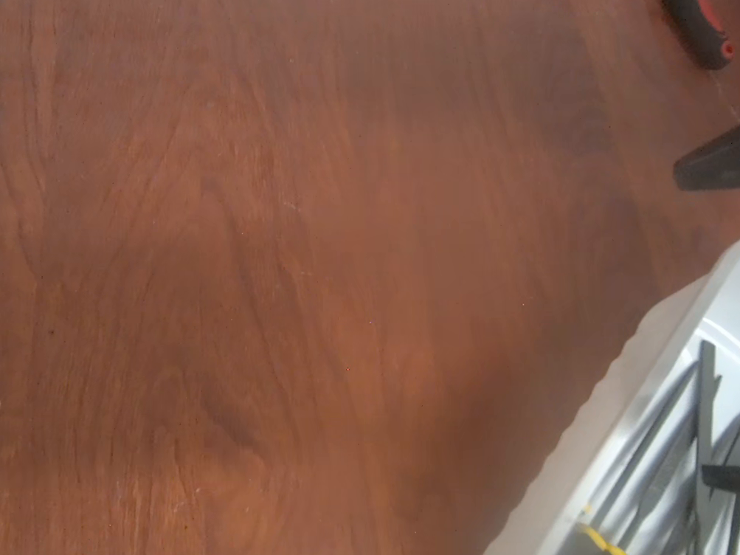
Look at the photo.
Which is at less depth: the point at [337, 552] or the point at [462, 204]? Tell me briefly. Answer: The point at [337, 552].
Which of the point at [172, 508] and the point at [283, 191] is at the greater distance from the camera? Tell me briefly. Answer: The point at [283, 191].
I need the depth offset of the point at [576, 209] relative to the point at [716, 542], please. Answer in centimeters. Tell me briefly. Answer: It's 5.8 cm farther away.
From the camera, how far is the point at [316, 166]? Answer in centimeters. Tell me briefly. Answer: I'd estimate 27.6 cm.
